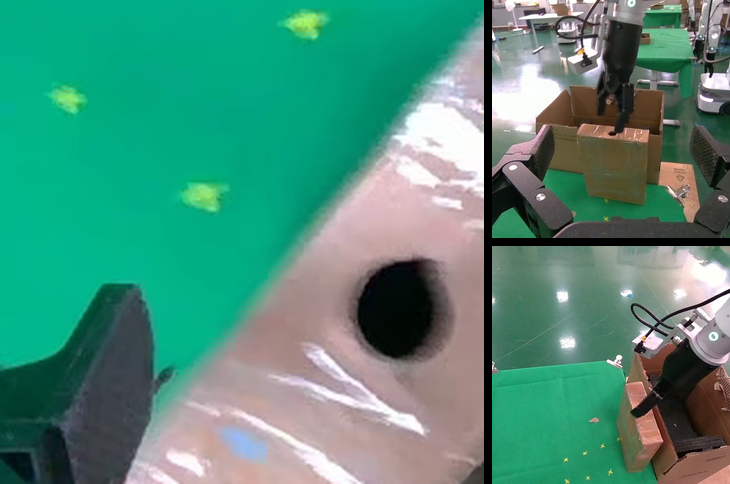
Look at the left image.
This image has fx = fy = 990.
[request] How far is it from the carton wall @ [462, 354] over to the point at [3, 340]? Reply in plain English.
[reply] Somewhere around 32.4cm.
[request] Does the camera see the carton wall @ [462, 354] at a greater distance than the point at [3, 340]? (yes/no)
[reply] No
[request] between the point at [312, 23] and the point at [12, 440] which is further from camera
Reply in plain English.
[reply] The more distant is the point at [312, 23].
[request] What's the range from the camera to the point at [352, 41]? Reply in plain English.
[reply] Estimated at 39.5cm.
